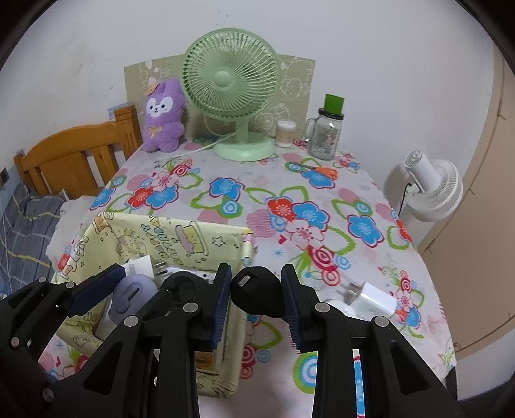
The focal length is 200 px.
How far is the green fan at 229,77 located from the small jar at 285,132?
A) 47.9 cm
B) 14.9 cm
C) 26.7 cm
C)
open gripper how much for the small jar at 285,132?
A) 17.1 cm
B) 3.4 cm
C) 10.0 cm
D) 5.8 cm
D)
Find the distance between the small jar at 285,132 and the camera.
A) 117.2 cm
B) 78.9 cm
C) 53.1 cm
C)
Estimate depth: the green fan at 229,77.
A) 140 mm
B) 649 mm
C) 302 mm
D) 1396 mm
C)
